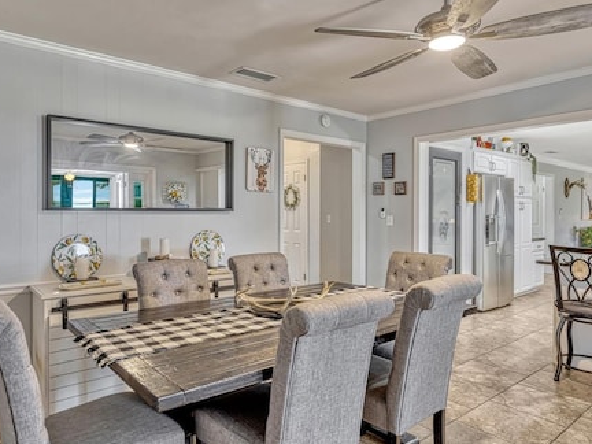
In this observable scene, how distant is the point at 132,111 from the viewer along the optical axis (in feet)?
10.6

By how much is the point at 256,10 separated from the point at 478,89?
8.42 ft

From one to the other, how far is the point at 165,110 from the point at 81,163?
84cm

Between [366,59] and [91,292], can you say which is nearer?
[91,292]

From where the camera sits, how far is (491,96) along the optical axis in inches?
164

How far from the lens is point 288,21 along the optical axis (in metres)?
2.61

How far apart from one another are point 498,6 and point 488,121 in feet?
5.93

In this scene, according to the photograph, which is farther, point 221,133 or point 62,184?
point 221,133

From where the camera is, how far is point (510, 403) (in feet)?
9.67

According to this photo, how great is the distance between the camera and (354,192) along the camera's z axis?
16.8 ft

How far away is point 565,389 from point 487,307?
7.83 feet

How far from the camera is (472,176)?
5381 millimetres

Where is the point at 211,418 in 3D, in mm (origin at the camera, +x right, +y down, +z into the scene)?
(-331, 763, 1619)

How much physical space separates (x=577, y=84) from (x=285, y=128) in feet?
8.20

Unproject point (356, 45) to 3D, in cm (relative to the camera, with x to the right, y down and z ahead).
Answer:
(41, -122, 299)

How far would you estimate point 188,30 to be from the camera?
2.70 m

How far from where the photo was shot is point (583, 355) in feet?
11.6

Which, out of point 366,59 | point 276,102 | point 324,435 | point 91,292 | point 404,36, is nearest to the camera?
point 324,435

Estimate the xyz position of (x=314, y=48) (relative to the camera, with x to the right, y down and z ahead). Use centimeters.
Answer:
(12, -123, 304)

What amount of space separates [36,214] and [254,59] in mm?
1934

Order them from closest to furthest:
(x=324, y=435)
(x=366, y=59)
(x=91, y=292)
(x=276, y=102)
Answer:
1. (x=324, y=435)
2. (x=91, y=292)
3. (x=366, y=59)
4. (x=276, y=102)

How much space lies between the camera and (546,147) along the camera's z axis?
719 cm

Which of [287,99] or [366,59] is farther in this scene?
[287,99]
